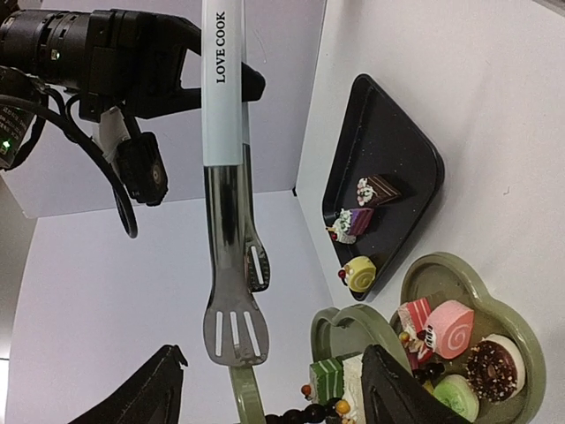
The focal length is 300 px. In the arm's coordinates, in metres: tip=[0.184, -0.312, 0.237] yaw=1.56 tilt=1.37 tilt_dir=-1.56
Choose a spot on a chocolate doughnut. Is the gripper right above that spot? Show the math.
Chocolate doughnut: at (495, 362)
Going straight down, the gripper lands: right of the image
Error right in the image ≈ -0.014 m
Error up in the image ≈ -0.126 m
Image right, in the arm's axes = (cos(yaw), sin(yaw)) = (cos(1.56), sin(1.56)) = (0.011, 1.000)
Image up, in the arm's axes = (-sin(yaw), cos(yaw)) = (-1.000, 0.011)
Move = error right × image right + error up × image up = -0.014 × (0.011, 1.000) + (-0.126) × (-1.000, 0.011) = (0.126, -0.015) m
New position = tip + move = (0.184, -0.312) + (0.126, -0.015) = (0.310, -0.327) m
Length of the move = √(0.126² + (-0.015)²) = 0.127 m
Lined up (within 0.02 m)? 0.127 ≥ 0.02, so no
